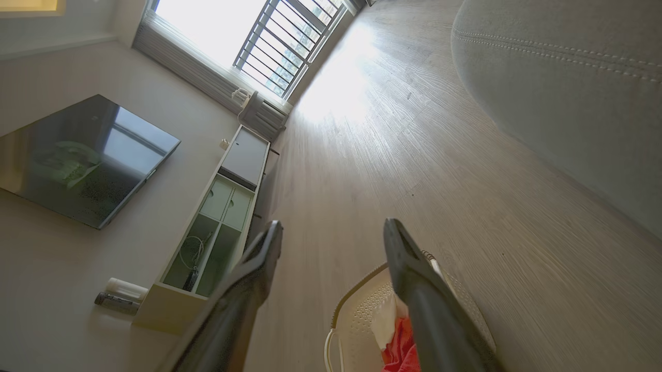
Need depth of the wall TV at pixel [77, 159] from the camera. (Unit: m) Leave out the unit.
1.657

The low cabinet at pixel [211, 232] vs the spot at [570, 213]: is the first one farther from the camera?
yes

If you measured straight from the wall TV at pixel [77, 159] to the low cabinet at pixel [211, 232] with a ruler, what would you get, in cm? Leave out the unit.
105.8

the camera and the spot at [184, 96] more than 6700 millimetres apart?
no

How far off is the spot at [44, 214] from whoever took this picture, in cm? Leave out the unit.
137.6

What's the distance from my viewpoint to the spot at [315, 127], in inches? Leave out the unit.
85.3

